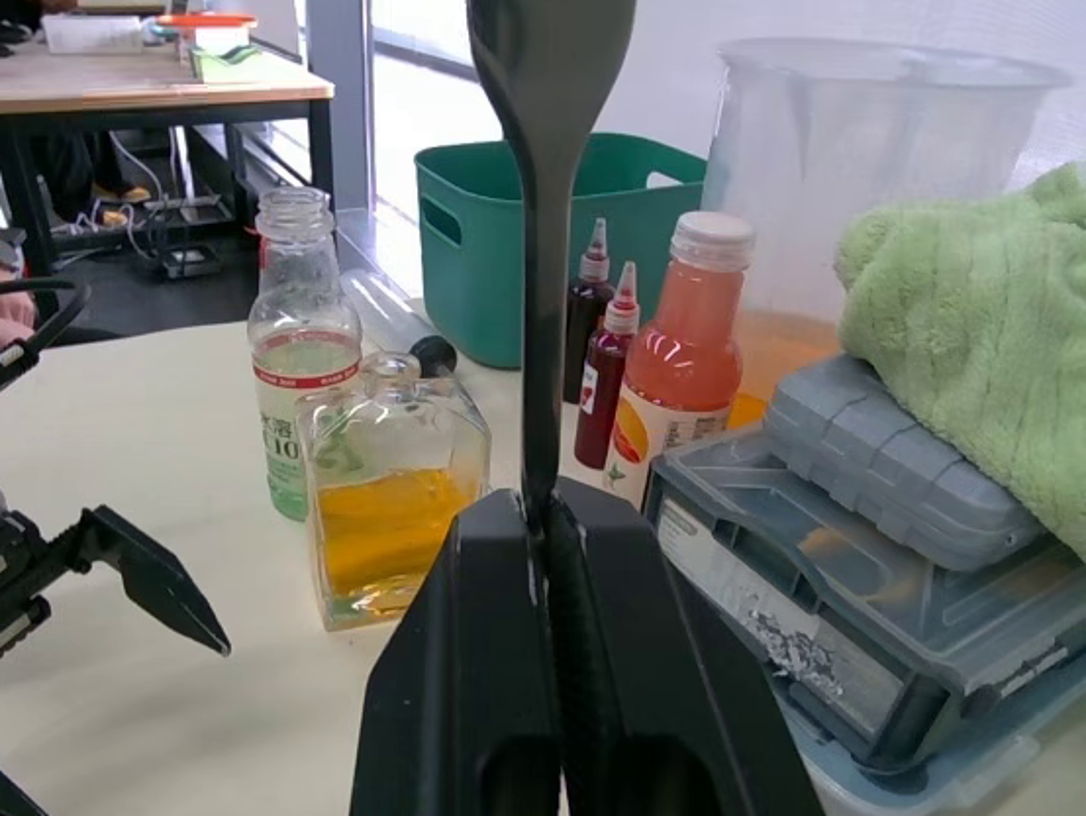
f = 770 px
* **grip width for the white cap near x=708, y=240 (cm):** 3.8
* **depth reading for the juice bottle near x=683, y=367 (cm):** 40.2
